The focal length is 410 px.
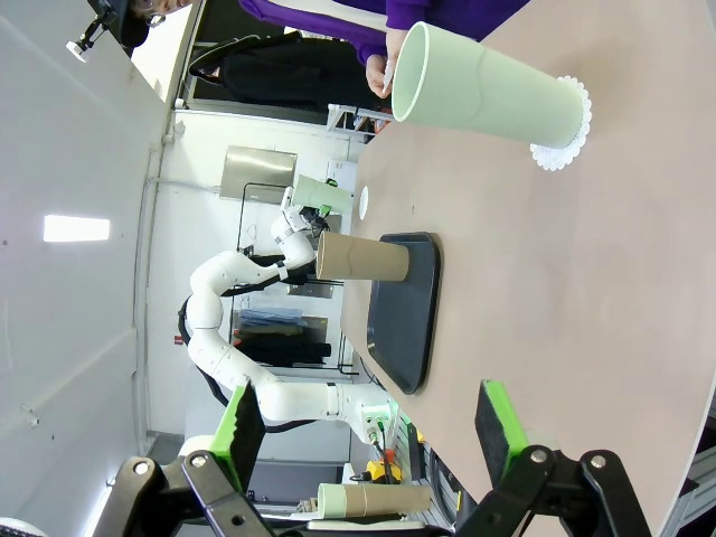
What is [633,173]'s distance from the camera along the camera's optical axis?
0.821 ft

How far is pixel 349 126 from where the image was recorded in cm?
375.2

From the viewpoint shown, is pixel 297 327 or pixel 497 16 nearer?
pixel 497 16

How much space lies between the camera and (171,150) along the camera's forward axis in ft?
13.781

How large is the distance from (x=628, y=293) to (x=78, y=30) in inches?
125.07

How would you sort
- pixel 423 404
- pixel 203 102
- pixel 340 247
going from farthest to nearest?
pixel 203 102, pixel 340 247, pixel 423 404

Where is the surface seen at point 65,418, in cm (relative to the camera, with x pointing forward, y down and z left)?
(229.0, 102.8, 219.7)

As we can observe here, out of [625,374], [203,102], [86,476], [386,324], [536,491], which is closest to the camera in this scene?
[536,491]

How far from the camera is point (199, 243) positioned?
4.291 meters

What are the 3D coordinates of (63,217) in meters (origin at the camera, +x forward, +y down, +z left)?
(2.267, -0.429, 2.100)

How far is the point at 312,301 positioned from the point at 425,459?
3611mm

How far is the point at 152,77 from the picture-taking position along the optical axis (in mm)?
3741

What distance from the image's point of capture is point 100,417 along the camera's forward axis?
2.912m

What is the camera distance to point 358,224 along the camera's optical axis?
47.40 inches

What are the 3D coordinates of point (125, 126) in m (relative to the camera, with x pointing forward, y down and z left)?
(3.095, -1.392, 2.181)

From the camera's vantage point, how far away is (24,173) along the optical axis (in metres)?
1.709

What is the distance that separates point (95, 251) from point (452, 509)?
3.277 meters

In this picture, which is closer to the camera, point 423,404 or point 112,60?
point 423,404

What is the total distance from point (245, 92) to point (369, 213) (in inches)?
69.46

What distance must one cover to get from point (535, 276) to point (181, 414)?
15.740ft

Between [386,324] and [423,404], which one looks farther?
[386,324]

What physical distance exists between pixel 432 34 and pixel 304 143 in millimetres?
4544

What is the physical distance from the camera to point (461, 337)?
0.512 metres
